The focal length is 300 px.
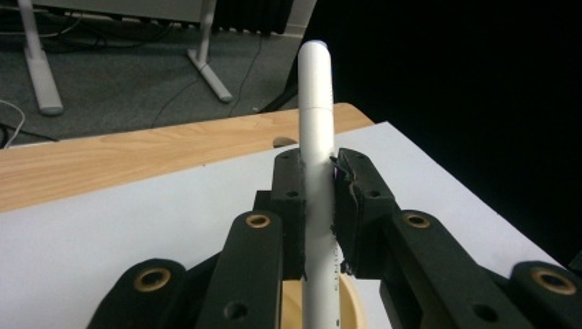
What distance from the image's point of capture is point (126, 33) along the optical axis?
1729 millimetres

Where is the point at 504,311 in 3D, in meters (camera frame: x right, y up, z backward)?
(0.033, -0.023, -0.046)

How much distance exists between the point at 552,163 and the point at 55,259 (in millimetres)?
940

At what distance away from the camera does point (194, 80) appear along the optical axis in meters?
1.621

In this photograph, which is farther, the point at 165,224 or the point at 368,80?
the point at 368,80

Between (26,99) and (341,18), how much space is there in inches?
51.26

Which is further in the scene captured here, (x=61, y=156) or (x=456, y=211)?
(x=456, y=211)

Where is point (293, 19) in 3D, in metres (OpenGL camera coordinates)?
(0.018, 1.276, -2.604)

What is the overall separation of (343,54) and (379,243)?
136.0 centimetres

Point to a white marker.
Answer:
(316, 144)

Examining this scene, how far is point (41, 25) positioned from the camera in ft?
4.943

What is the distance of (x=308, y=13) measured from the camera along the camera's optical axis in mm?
2642

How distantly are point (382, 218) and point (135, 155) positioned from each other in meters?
0.340

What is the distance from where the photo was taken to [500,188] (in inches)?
31.81

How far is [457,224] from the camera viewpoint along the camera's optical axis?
431mm

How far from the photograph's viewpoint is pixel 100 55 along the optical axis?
149.6 cm

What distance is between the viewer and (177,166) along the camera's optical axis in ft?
1.165

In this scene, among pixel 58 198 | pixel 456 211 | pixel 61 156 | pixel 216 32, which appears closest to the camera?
pixel 58 198
